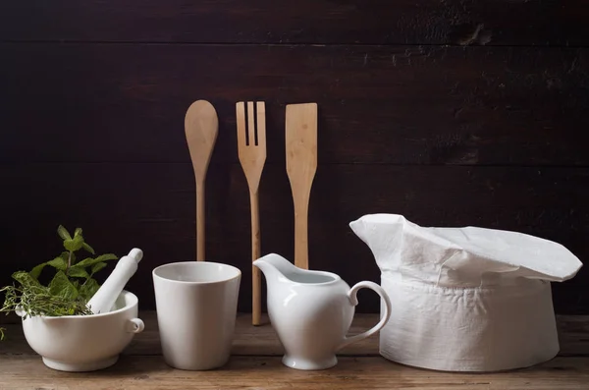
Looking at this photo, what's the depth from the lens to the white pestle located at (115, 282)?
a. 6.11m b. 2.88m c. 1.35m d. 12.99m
c
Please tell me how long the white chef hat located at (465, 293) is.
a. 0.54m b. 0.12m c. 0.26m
c
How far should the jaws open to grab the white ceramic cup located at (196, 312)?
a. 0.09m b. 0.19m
a
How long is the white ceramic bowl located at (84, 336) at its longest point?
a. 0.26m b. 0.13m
b
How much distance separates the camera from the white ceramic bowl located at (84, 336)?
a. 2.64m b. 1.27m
b
